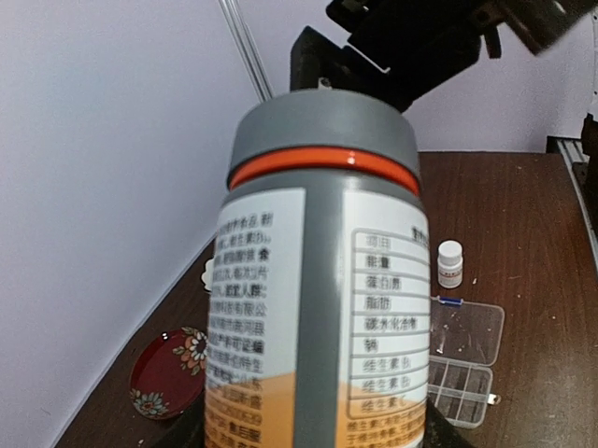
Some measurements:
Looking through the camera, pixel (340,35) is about 24.7 in away.
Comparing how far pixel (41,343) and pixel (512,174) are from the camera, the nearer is pixel (41,343).
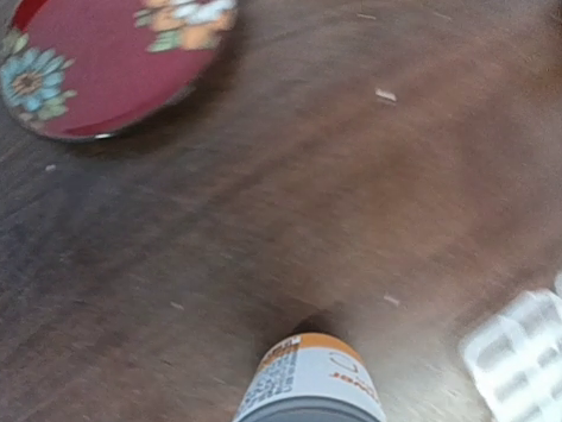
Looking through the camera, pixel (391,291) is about 7.9 in away.
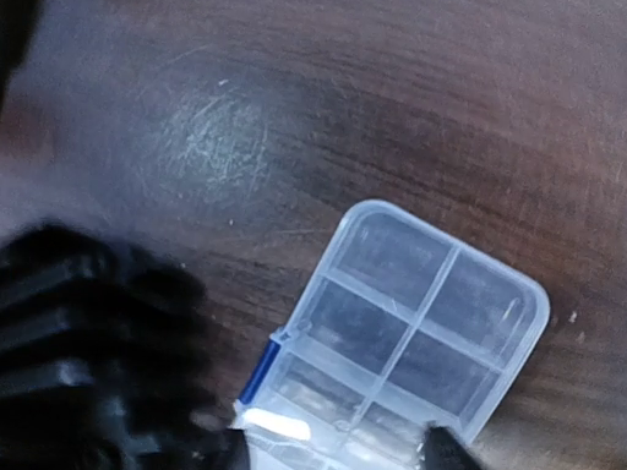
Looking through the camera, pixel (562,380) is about 4.5 in away.
